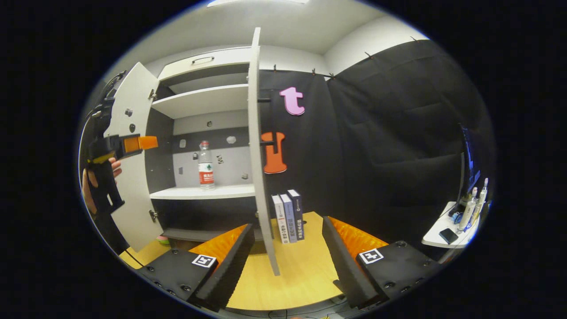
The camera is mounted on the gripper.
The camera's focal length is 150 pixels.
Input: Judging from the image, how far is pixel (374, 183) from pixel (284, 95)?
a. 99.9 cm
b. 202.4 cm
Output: a
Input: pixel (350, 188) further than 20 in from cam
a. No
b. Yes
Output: b
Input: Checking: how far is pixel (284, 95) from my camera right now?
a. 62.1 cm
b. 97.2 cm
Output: b
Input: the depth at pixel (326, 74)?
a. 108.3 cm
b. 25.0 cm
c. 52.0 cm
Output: a
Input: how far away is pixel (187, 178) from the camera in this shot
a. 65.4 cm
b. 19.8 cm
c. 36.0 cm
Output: a
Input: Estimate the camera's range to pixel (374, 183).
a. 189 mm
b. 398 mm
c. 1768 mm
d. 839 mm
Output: d
